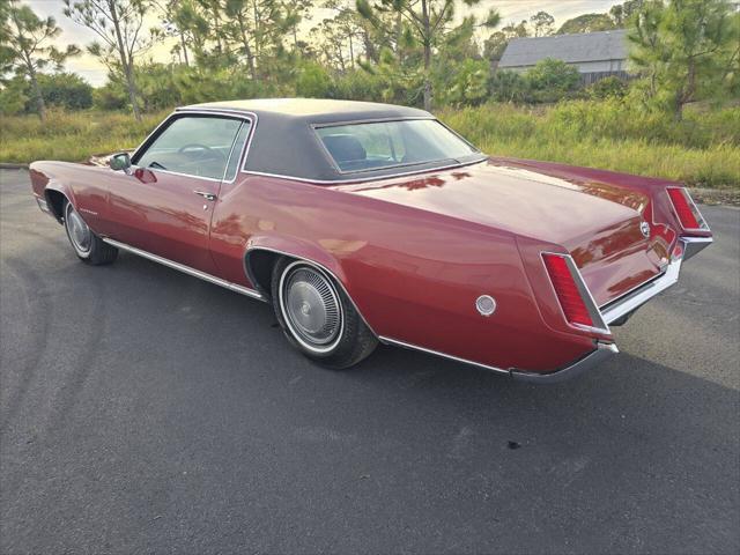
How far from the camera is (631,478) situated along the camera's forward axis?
211 cm

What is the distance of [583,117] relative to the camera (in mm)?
12367

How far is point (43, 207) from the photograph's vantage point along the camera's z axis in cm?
504

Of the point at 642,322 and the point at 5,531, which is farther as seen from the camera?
the point at 642,322

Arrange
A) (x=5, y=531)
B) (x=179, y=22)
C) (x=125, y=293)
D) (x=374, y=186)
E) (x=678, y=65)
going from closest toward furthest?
(x=5, y=531), (x=374, y=186), (x=125, y=293), (x=678, y=65), (x=179, y=22)

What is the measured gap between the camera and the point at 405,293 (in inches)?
91.8

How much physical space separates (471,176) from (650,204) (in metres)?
0.94

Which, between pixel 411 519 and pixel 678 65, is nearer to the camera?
pixel 411 519

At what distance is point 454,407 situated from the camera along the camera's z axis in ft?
8.55

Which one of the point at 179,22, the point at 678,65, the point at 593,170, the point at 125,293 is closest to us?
the point at 593,170

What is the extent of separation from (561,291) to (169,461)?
1.73 meters

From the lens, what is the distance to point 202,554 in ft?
5.94

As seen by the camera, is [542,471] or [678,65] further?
[678,65]

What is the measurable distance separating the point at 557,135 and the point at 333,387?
393 inches

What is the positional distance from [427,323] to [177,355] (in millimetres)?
1659

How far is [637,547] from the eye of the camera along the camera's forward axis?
1.80 meters

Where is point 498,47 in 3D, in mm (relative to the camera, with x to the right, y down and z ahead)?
(15928, -28357, 67125)

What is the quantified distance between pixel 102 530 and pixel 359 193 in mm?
1719

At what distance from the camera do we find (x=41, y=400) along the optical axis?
274 centimetres

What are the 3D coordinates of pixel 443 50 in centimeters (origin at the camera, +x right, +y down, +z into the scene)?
(173, -535, 1278)

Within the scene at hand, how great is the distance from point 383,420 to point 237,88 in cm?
1701

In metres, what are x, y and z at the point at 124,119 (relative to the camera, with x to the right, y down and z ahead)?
(-8.82, -5.66, 19.50)

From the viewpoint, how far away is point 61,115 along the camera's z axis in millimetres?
19672
